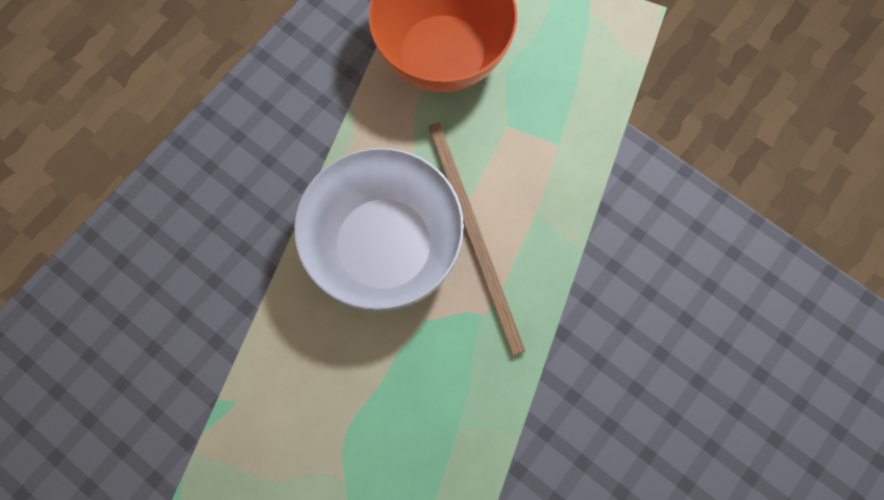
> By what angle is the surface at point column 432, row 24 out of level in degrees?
0
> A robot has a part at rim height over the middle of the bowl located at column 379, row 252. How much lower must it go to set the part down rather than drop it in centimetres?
5
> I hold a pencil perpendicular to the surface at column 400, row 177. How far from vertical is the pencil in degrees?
54
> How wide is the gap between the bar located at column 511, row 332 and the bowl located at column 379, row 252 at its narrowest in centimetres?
2
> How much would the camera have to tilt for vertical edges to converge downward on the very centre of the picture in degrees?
15
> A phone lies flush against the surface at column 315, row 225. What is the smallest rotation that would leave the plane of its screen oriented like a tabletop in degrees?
56
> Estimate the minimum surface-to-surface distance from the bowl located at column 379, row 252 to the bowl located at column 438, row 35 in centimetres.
6
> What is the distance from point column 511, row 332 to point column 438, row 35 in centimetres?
28
